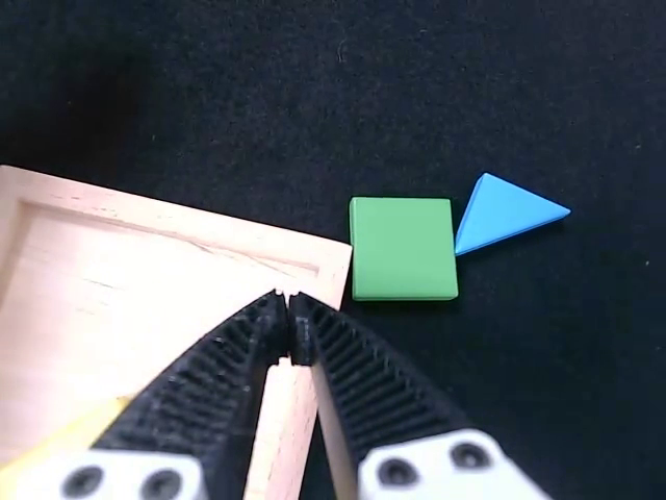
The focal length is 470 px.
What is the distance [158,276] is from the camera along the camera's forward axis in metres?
0.161

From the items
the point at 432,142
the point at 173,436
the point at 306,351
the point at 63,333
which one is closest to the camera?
the point at 173,436

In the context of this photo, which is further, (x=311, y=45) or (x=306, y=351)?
(x=311, y=45)

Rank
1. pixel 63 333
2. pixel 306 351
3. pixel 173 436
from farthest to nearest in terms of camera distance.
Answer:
1. pixel 63 333
2. pixel 306 351
3. pixel 173 436

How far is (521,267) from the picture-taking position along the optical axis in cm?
17.4

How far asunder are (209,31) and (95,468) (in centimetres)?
16.7

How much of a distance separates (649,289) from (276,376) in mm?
141

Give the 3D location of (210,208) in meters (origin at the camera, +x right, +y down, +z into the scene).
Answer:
(-0.042, -0.012, 0.171)

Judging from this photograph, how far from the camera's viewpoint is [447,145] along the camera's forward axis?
0.185 metres

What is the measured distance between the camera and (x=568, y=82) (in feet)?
0.648

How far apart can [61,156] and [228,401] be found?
128 mm

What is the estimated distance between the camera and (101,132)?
0.174m

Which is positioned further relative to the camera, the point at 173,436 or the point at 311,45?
the point at 311,45

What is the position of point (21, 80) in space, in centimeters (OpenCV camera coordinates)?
(-11.5, -6.0, 17.7)

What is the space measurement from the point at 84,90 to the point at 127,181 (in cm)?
4.1

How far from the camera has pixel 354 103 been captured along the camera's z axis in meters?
0.186

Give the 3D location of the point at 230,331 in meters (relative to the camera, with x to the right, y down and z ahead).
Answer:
(-0.023, 0.021, 0.112)

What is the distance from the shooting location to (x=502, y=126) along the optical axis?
189mm

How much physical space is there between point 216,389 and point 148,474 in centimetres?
2.3

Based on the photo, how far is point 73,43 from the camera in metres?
0.183

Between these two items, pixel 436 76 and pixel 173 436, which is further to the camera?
pixel 436 76

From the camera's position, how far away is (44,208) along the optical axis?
0.162 meters

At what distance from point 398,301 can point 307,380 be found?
4.2 cm
